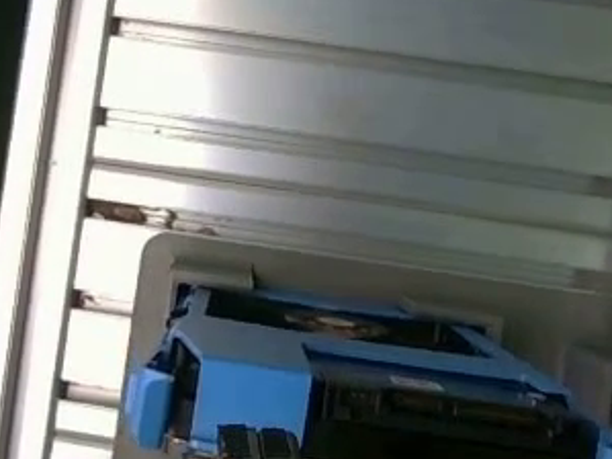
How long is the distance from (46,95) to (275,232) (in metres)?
0.116

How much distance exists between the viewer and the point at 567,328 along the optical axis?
35.7 cm

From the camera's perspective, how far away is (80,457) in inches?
13.82

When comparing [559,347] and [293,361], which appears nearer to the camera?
[293,361]

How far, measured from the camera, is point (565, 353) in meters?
0.352

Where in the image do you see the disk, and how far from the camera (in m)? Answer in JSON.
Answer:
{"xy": [426, 414], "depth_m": 0.201}

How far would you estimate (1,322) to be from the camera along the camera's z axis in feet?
1.126

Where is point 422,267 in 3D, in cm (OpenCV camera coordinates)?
(4.9, 1.5, 35.6)

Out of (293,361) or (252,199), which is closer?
(293,361)

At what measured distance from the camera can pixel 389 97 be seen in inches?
13.81

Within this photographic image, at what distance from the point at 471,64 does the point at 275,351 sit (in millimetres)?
191

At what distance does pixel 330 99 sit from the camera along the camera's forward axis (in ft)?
1.146

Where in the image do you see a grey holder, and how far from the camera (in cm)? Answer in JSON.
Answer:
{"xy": [367, 271], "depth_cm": 35.1}

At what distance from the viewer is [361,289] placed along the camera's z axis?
35.0 centimetres

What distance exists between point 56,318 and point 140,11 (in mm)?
138

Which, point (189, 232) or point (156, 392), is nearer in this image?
point (156, 392)

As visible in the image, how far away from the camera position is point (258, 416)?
7.60 inches

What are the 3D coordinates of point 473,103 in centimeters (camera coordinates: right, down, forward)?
(7.1, -5.4, 35.3)

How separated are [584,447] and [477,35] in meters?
0.200
